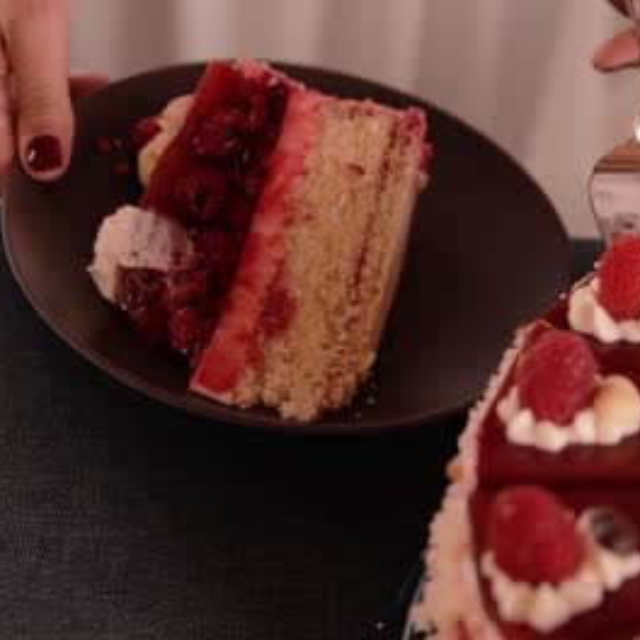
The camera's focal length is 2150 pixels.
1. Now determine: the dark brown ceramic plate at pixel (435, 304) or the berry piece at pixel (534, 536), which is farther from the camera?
dark brown ceramic plate
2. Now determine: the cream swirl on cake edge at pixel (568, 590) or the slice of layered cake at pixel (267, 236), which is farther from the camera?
slice of layered cake
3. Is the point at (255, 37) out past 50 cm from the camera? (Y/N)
Y
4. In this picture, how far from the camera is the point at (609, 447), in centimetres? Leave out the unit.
59.4
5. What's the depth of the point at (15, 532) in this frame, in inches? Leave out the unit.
27.4
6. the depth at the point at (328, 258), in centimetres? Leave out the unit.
80.5
